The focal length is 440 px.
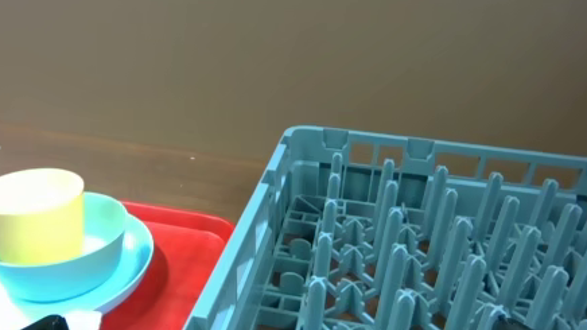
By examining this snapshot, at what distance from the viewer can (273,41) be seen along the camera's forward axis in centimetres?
58.8

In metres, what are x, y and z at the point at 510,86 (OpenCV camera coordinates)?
(0.272, -0.098, 0.556)

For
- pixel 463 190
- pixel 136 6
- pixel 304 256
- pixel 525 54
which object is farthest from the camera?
pixel 136 6

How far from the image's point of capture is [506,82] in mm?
556

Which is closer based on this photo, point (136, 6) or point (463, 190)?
point (463, 190)

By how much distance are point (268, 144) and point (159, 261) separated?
283 millimetres

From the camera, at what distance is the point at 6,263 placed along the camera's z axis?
0.307m

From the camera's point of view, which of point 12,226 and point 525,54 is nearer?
point 12,226

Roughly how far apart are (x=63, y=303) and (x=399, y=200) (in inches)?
13.86

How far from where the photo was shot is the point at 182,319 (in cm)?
34.1

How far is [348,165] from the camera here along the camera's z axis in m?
0.490

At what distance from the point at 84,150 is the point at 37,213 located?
1.213ft

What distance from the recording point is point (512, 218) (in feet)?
1.375

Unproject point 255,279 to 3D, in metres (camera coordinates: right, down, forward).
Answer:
(-0.028, 0.082, 0.309)

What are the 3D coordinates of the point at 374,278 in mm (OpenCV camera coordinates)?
(71, 99, 382)

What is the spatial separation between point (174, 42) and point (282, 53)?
15.5 cm

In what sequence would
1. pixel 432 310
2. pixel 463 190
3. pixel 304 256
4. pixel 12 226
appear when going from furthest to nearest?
pixel 463 190, pixel 304 256, pixel 432 310, pixel 12 226

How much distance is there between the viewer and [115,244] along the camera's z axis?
13.67 inches

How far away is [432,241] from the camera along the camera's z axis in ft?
1.469

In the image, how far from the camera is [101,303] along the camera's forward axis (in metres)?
0.320

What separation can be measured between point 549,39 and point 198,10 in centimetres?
44.2

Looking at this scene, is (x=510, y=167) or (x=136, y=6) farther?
(x=136, y=6)

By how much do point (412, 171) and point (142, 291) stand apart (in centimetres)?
30.7
